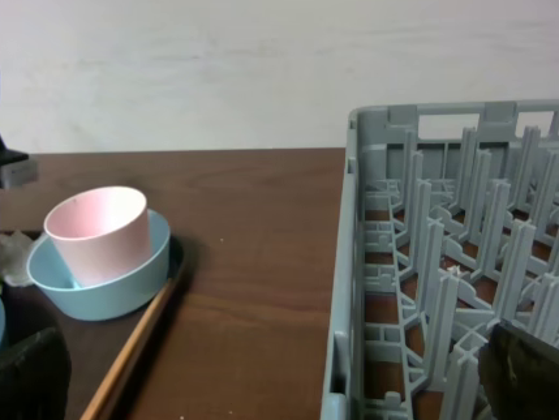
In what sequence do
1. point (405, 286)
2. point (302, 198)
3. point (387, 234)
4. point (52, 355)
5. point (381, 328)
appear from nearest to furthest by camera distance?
point (52, 355)
point (381, 328)
point (405, 286)
point (387, 234)
point (302, 198)

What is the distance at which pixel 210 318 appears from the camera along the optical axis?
33.9cm

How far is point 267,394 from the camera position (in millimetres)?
276

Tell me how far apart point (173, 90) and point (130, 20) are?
0.357ft

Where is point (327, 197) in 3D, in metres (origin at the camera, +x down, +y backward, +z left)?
(-0.014, -0.495, -0.056)

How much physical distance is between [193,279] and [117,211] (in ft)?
0.301

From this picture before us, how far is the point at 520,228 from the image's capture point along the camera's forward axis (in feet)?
0.839

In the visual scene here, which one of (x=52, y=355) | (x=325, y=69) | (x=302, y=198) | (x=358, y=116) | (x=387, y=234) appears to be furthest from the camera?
(x=325, y=69)

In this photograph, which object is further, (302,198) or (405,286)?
(302,198)

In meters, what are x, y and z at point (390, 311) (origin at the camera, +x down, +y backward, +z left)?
(0.075, -0.315, -0.082)

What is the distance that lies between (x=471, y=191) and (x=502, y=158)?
7.9 cm

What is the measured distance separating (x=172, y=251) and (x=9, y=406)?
33.4 cm

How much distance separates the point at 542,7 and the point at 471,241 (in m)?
0.308

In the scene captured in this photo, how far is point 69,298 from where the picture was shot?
31.3 centimetres

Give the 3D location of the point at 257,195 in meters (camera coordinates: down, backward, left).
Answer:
(-0.018, -0.512, 0.027)

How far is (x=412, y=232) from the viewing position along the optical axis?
371 millimetres

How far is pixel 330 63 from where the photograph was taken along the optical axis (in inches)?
22.02

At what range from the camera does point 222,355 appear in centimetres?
30.6

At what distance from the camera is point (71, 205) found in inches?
13.11

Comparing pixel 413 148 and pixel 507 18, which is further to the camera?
pixel 507 18

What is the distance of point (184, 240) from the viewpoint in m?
0.440

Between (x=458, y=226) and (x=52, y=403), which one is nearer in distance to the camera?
(x=52, y=403)

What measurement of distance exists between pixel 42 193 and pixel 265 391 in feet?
1.483
